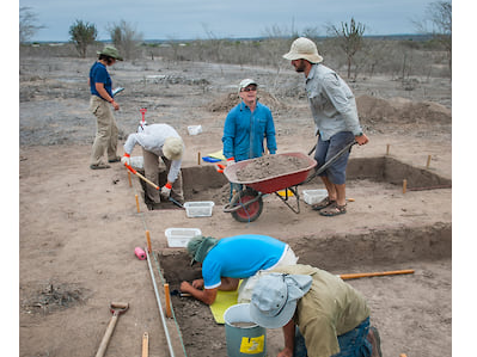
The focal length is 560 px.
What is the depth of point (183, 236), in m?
5.34
